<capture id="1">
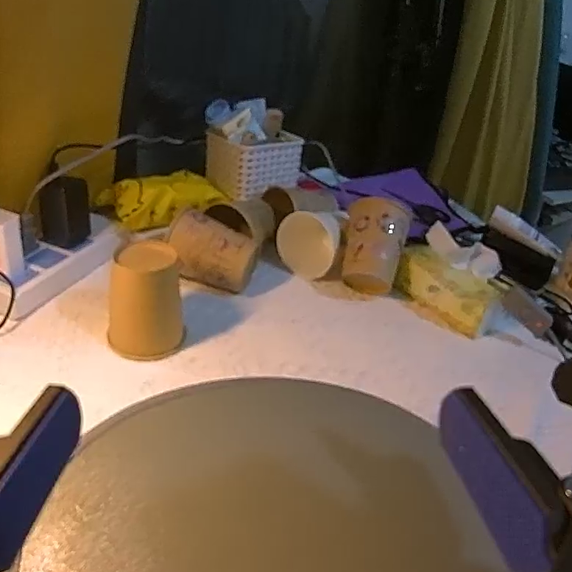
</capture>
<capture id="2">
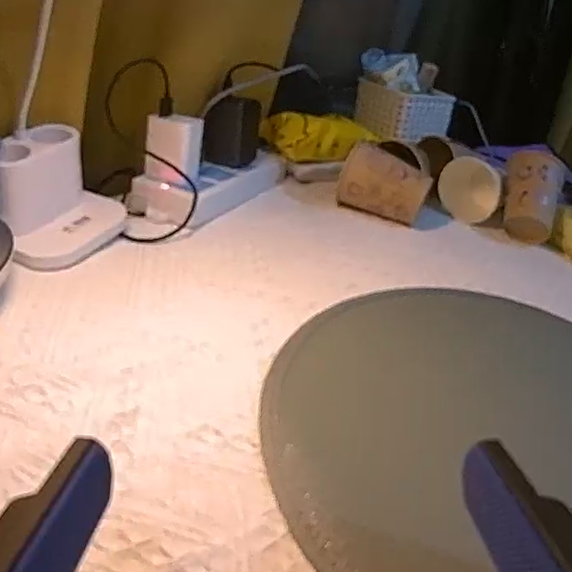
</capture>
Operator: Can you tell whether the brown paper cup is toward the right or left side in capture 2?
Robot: right
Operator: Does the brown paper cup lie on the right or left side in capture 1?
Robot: left
